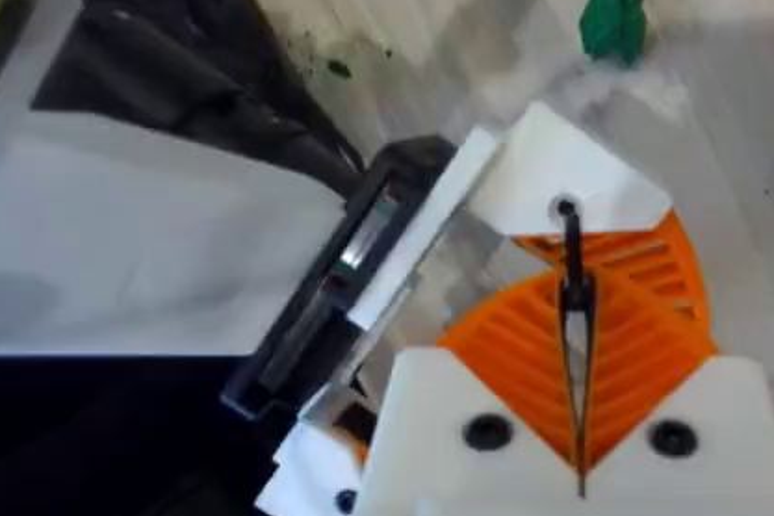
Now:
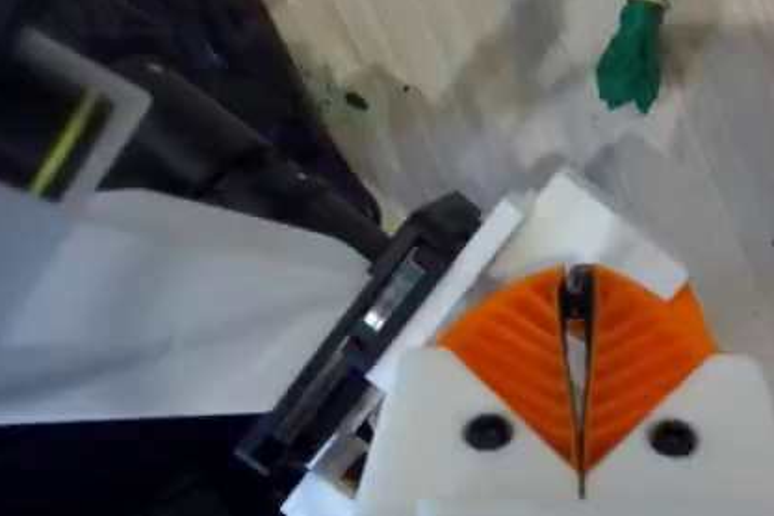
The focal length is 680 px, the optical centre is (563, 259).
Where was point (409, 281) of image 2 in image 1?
[384, 215]
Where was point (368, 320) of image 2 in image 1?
[346, 258]
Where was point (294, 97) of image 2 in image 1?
[276, 68]
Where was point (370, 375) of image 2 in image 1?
[352, 314]
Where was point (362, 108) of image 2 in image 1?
[346, 76]
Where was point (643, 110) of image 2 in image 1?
[628, 63]
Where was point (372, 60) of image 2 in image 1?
[353, 26]
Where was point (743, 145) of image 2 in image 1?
[732, 94]
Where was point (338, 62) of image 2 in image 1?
[320, 31]
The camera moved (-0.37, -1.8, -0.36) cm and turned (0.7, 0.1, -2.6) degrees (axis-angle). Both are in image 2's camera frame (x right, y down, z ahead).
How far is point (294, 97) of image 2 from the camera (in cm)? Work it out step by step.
Match in image 1: (276, 68)
Lens distortion: small
Without the rotation = (276, 68) rotated by (-0.7, -0.1, 2.6) degrees = (284, 64)
Parallax in y = 64 - 97 = -33 px
Pixels from centre = 64 - 259 = -195 px
Depth = (focal length * move down - pixels from centre * move ahead) / parallax = (680 * (-1.8) - (-195) * (-0.36)) / (-33) = (-1224 - 70.2) / (-33) = -1294.2 / (-33) = 39.2 cm
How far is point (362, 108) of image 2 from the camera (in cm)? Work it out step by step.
Match in image 1: (346, 76)
Lens distortion: small
Without the rotation = (346, 76) rotated by (-0.7, -0.1, 2.6) degrees = (354, 75)
Parallax in y = 75 - 108 = -33 px
Pixels from centre = 75 - 259 = -184 px
Depth = (focal length * move down - pixels from centre * move ahead) / parallax = (680 * (-1.8) - (-184) * (-0.36)) / (-33) = (-1224 - 66.24) / (-33) = -1290.24 / (-33) = 39.1 cm
